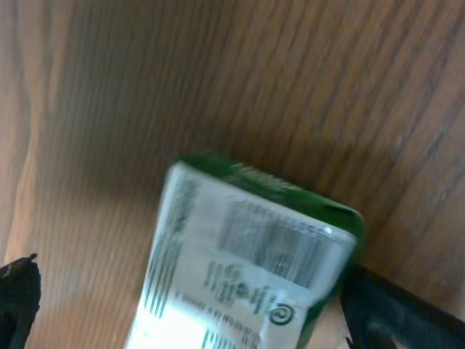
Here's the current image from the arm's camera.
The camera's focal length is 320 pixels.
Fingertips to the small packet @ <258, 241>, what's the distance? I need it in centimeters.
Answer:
approximately 2.9 cm
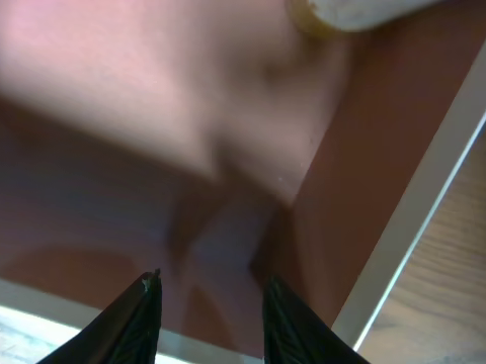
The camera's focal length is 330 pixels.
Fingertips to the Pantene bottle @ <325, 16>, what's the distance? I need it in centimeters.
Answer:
approximately 12.7 cm
